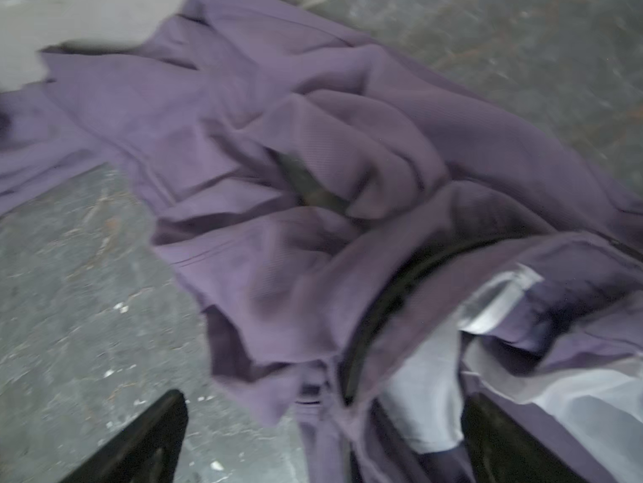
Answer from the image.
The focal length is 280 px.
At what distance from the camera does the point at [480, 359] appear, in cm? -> 15.0 cm
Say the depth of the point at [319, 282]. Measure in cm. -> 14.7 cm
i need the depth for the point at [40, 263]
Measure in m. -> 0.284 m
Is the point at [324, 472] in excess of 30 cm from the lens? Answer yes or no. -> no
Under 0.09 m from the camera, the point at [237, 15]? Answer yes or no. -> no
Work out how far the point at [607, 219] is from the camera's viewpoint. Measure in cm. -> 17.3 cm
